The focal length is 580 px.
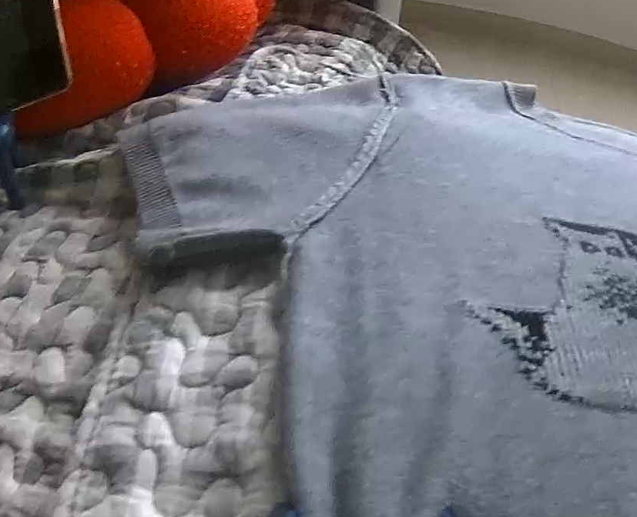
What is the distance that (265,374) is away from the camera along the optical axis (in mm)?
207

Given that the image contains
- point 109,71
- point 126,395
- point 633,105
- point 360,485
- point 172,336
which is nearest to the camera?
point 360,485

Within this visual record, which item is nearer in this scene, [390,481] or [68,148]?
[390,481]

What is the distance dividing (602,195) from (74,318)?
0.967ft

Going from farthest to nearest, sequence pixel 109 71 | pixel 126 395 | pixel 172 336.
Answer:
pixel 109 71 → pixel 172 336 → pixel 126 395

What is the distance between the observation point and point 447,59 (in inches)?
68.69

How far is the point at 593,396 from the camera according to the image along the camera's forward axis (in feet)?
0.646

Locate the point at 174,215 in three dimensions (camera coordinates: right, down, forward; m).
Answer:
(-0.071, -0.023, 0.279)

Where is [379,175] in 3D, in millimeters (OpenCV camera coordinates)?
(31, -45, 301)

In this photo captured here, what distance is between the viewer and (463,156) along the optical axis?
325mm

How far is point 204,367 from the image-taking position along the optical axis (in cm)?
21.1

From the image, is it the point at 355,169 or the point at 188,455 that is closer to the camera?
the point at 188,455

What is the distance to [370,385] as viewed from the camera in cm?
19.9

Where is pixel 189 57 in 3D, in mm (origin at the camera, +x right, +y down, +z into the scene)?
(-100, -158, 419)

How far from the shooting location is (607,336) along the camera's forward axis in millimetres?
222

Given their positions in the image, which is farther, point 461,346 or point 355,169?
point 355,169

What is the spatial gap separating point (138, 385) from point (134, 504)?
50 millimetres

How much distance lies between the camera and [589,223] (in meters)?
0.289

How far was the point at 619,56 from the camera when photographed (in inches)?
74.54

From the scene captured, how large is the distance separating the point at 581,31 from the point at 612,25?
126mm

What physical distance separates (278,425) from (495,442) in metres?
0.075

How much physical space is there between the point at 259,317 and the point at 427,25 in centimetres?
208.5
